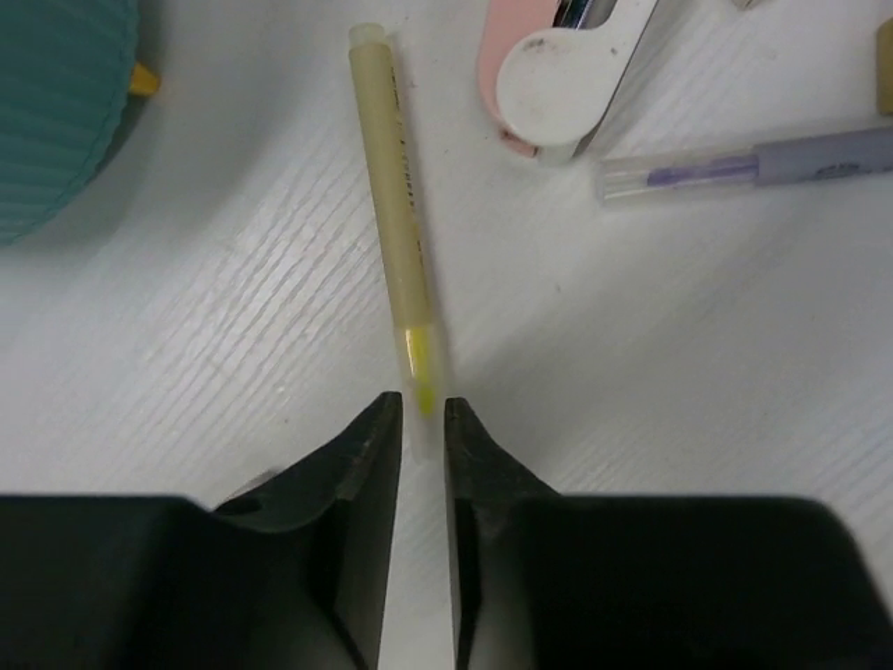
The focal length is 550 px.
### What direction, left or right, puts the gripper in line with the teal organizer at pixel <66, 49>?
left

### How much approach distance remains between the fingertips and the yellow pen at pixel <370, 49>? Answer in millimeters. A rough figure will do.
68 millimeters

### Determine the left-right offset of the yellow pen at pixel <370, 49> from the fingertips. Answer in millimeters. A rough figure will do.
left by 13 millimeters

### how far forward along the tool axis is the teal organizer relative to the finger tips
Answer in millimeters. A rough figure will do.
42 millimeters

